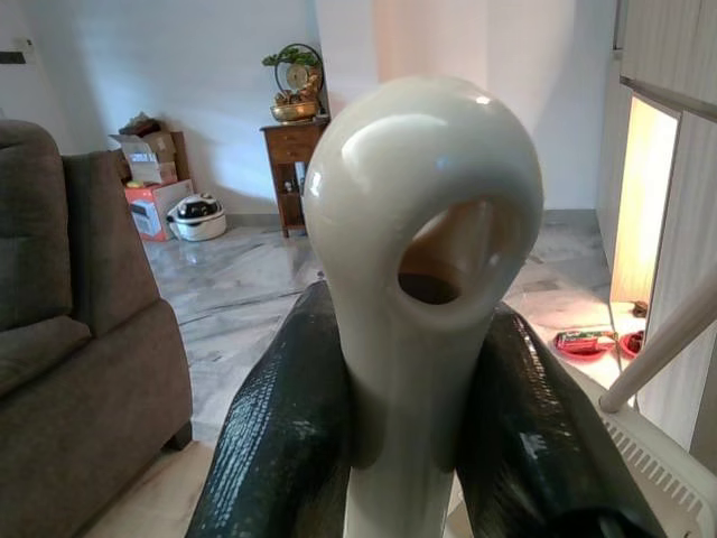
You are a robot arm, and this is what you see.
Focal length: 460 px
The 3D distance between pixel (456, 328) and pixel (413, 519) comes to 4.6 centimeters.
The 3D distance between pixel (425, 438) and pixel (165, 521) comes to 120.0 centimeters.
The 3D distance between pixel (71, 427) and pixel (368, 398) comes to 104.6 centimeters.
